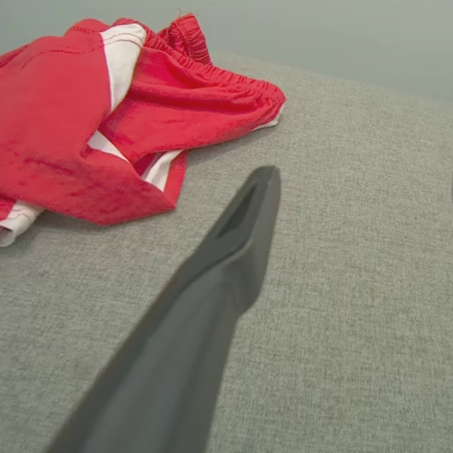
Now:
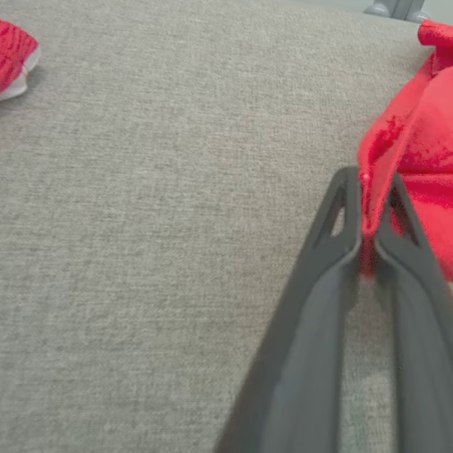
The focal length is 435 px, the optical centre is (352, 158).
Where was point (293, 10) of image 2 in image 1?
[412, 96]
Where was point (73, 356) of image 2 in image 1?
[326, 243]
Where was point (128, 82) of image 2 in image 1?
[326, 125]
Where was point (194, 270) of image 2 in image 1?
[379, 217]
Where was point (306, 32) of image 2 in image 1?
[423, 109]
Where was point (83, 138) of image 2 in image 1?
[310, 150]
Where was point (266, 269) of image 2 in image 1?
[418, 223]
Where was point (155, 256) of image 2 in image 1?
[358, 208]
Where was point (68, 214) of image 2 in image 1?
[311, 183]
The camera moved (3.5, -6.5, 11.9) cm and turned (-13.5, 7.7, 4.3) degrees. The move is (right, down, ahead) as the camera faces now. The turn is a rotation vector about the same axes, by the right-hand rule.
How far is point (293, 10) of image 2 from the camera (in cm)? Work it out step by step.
Same point in image 1: (412, 96)
Lens distortion: small
Corrected for the turn = (412, 96) rotated by (13.5, -7.7, -4.3) degrees = (346, -16)
Shift in x = 346 - 293 = 53 px
Pixels from centre = 346 - 352 = -6 px
Depth = (focal length · move right - pixels from centre · move ahead) / shift = (435 · 3.5 - (-6) · 11.9) / 53 = (1522.5 - (-71.4)) / 53 = 1593.9 / 53 = 30.1 cm
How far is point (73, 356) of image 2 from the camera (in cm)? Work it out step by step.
Same point in image 1: (326, 243)
Lens distortion: too large to triangulate
Estimated depth ≈ 12.3 cm
